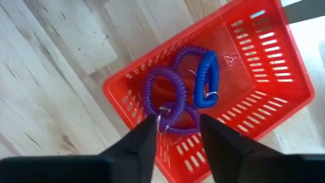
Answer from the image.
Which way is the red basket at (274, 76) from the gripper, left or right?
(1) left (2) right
(2)
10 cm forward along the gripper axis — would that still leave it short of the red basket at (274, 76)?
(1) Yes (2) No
(2)
